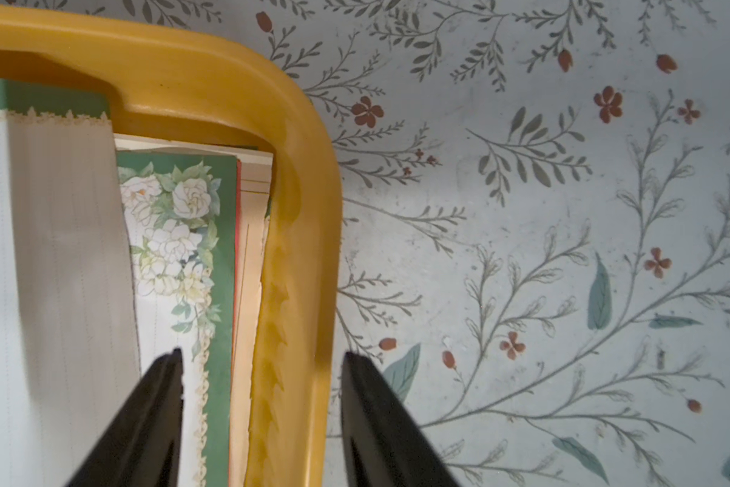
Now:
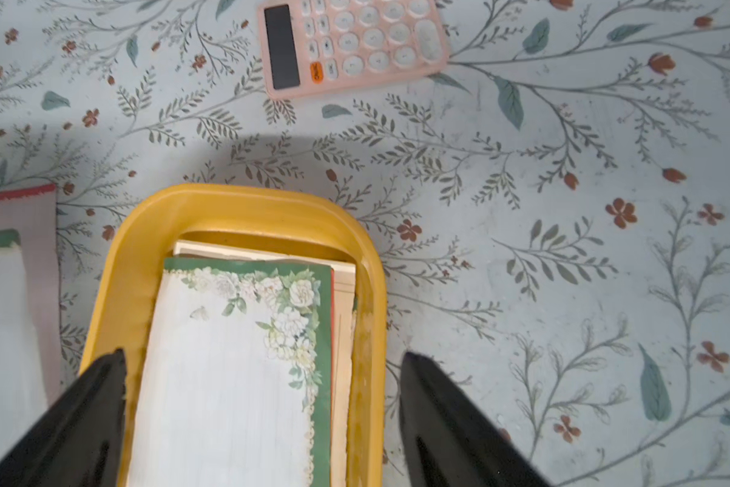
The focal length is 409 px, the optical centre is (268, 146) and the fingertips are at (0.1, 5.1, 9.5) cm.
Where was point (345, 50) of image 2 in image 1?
out of view
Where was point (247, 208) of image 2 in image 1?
[117, 65]
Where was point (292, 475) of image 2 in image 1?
[183, 444]
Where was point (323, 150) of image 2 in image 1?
out of view
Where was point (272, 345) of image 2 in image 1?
[145, 275]
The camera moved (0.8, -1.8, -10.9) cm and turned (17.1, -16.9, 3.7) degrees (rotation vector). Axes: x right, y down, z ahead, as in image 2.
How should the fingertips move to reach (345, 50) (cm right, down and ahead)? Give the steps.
Same point in image 1: out of view, so can't triangulate
Depth ≈ 32.1 cm
Right of the camera ≈ 6.1 cm
Down from the camera ≈ -7.0 cm
From the fingertips = (right, down, depth) - fingertips = (6.1, -7.0, 32.1) - (0.1, 5.1, 9.5) = (6.0, -12.1, 22.6) cm
Would closing now pinch that exact spot? no
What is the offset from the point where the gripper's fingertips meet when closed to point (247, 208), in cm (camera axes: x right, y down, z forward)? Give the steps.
Same point in image 1: (117, 65)
Lens distortion: small, but non-square pixels can throw off triangulation
Depth ≈ 26.5 cm
Right of the camera ≈ -1.4 cm
Down from the camera ≈ 3.7 cm
From the fingertips = (right, down, depth) - fingertips = (-1.4, 3.7, 26.5) - (0.1, 5.1, 9.5) = (-1.5, -1.4, 17.0) cm
Would closing now pinch that exact spot? no
